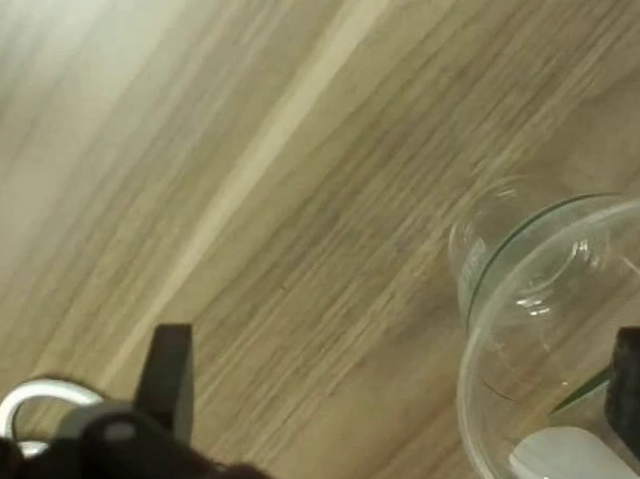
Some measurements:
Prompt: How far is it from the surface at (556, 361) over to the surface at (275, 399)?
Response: roughly 0.111m

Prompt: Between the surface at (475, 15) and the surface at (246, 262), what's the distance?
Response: roughly 0.118m

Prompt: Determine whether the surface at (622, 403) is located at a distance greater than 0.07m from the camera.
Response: yes

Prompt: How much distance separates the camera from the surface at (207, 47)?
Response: roughly 0.266m

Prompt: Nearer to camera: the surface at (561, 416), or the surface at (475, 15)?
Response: the surface at (475, 15)

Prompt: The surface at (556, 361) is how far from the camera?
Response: roughly 0.314m

